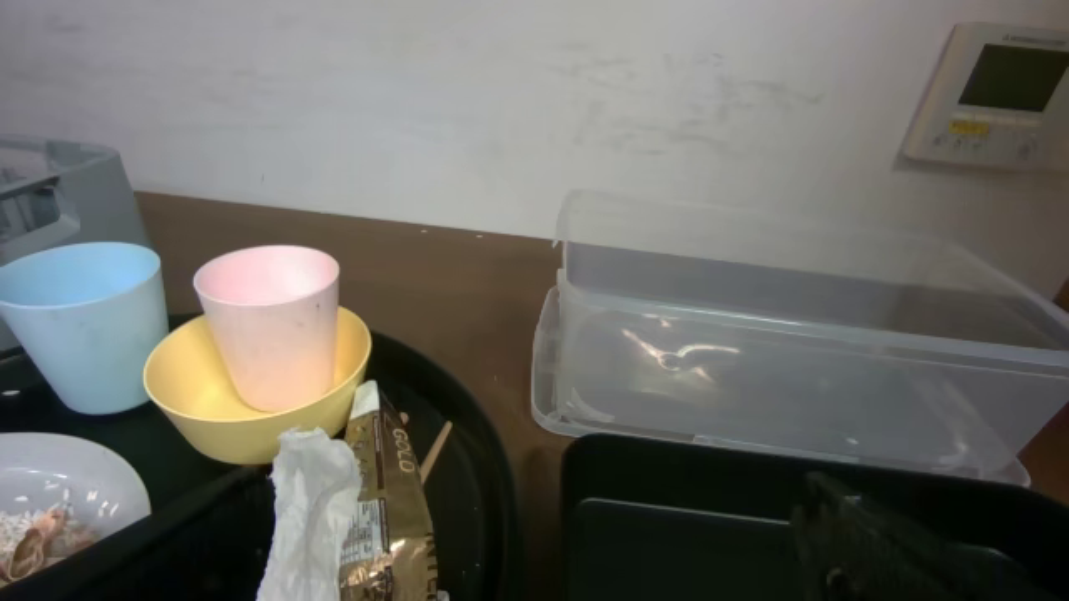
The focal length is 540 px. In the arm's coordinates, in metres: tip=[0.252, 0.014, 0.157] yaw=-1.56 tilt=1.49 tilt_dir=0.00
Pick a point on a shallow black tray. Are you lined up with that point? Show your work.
Shallow black tray: pixel (677, 508)
Going straight down, the gripper lands: below the image
Error right in the image ≈ 0.099 m
Error up in the image ≈ 0.143 m
Image right, in the arm's axes = (cos(yaw), sin(yaw)) = (cos(-1.56), sin(-1.56)) = (0.011, -1.000)
Image up, in the arm's axes = (-sin(yaw), cos(yaw)) = (1.000, 0.011)
Move = error right · image right + error up · image up = 0.099 · (0.011, -1.000) + 0.143 · (1.000, 0.011) = (0.144, -0.097) m
Goal = tip + move = (0.252, 0.014) + (0.144, -0.097) = (0.396, -0.083) m
Distance to move = √(0.144² + (-0.097)²) = 0.174 m
Lined up (within 0.02 m)? 0.174 ≥ 0.02, so no
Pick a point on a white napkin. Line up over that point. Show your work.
White napkin: pixel (318, 474)
Going straight down, the gripper lands: below the image
Error right in the image ≈ -0.077 m
Error up in the image ≈ 0.092 m
Image right, in the arm's axes = (cos(yaw), sin(yaw)) = (cos(-1.56), sin(-1.56)) = (0.011, -1.000)
Image up, in the arm's axes = (-sin(yaw), cos(yaw)) = (1.000, 0.011)
Move = error right · image right + error up · image up = -0.077 · (0.011, -1.000) + 0.092 · (1.000, 0.011) = (0.091, 0.078) m
Goal = tip + move = (0.252, 0.014) + (0.091, 0.078) = (0.343, 0.092) m
Distance to move = √(0.091² + 0.078²) = 0.120 m
Lined up before moving (within 0.02 m)? 0.120 ≥ 0.02, so no
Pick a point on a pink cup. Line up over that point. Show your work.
Pink cup: pixel (264, 286)
Going straight down, the gripper lands: below the image
Error right in the image ≈ -0.156 m
Error up in the image ≈ 0.227 m
Image right, in the arm's axes = (cos(yaw), sin(yaw)) = (cos(-1.56), sin(-1.56)) = (0.011, -1.000)
Image up, in the arm's axes = (-sin(yaw), cos(yaw)) = (1.000, 0.011)
Move = error right · image right + error up · image up = -0.156 · (0.011, -1.000) + 0.227 · (1.000, 0.011) = (0.225, 0.158) m
Goal = tip + move = (0.252, 0.014) + (0.225, 0.158) = (0.477, 0.172) m
Distance to move = √(0.225² + 0.158²) = 0.275 m
Lined up before moving (within 0.02 m)? 0.275 ≥ 0.02, so no
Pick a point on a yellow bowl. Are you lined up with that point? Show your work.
Yellow bowl: pixel (227, 431)
Going straight down, the gripper lands: below the image
Error right in the image ≈ -0.138 m
Error up in the image ≈ 0.133 m
Image right, in the arm's axes = (cos(yaw), sin(yaw)) = (cos(-1.56), sin(-1.56)) = (0.011, -1.000)
Image up, in the arm's axes = (-sin(yaw), cos(yaw)) = (1.000, 0.011)
Move = error right · image right + error up · image up = -0.138 · (0.011, -1.000) + 0.133 · (1.000, 0.011) = (0.131, 0.139) m
Goal = tip + move = (0.252, 0.014) + (0.131, 0.139) = (0.383, 0.153) m
Distance to move = √(0.131² + 0.139²) = 0.191 m
Lined up (within 0.02 m)? 0.191 ≥ 0.02, so no
